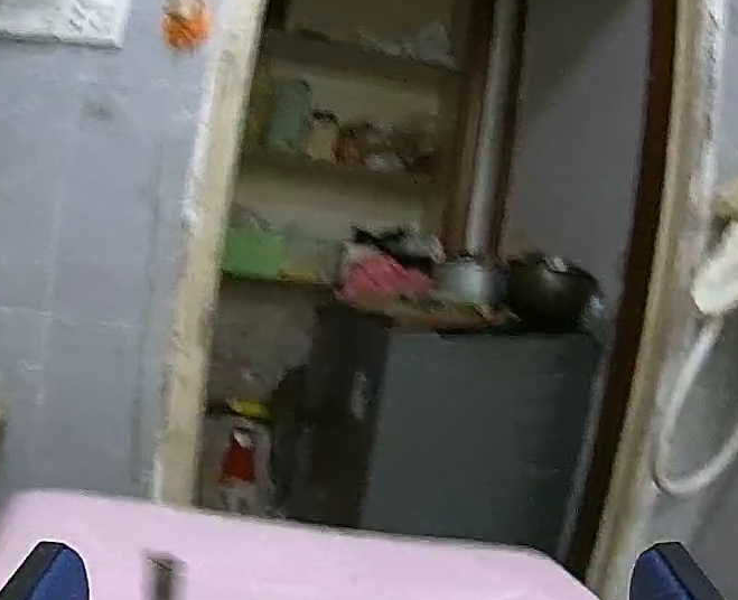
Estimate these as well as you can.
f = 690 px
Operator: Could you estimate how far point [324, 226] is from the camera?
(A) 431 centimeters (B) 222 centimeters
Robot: (B)
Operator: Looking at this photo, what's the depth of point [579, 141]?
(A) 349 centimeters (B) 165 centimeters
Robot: (B)
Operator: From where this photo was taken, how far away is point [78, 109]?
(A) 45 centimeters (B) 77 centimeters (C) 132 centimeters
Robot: (B)
